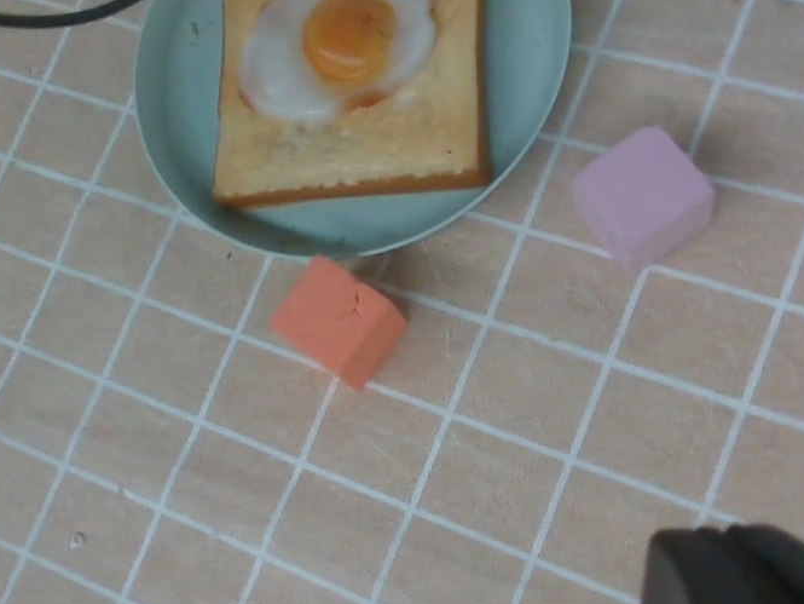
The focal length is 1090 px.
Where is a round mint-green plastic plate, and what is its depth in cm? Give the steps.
Location: (346, 226)
Edges: (137, 74), (562, 74)
Apparent size = 562 − 137 = 425 px
Real size ≈ 18.4 cm
Depth = focal length × real size ÷ apparent size = 1090 × 18.4 ÷ 425 = 47.2 cm
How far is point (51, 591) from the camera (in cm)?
45.7
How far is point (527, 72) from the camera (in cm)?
44.4
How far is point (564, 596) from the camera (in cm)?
39.6
